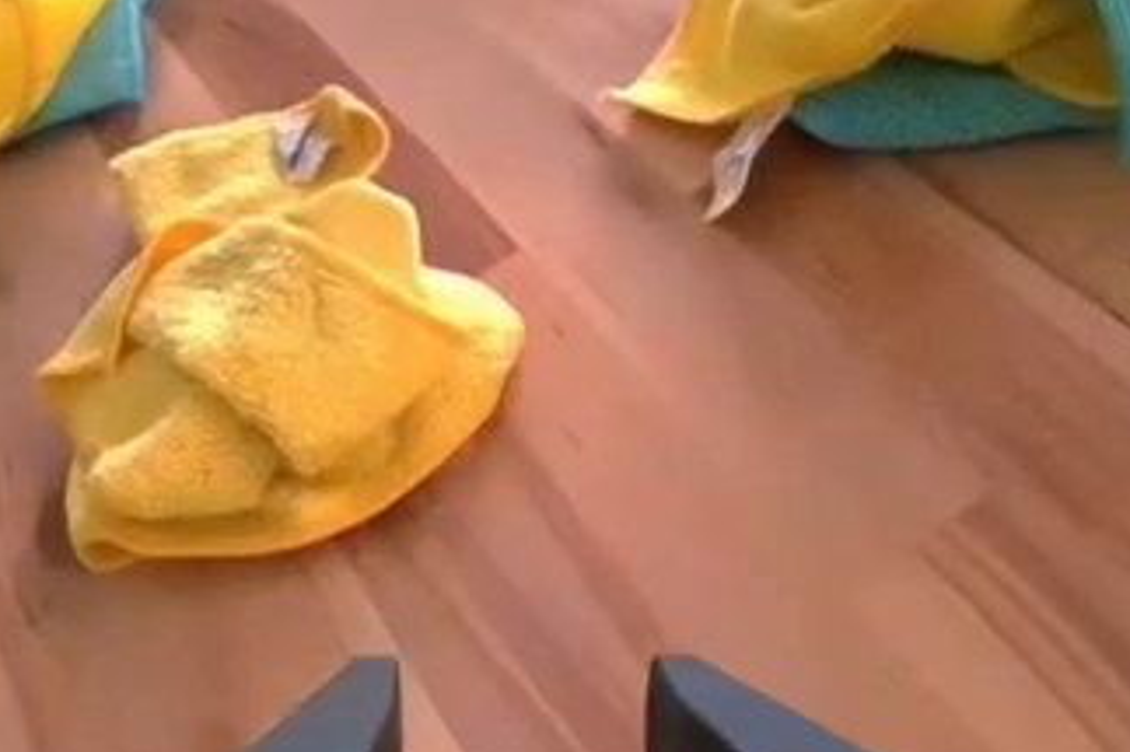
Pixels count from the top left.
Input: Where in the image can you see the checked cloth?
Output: I don't see the checked cloth anywhere in the frame.
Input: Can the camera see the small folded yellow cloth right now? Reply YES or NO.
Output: YES
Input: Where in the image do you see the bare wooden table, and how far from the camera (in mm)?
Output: (764, 403), 272 mm
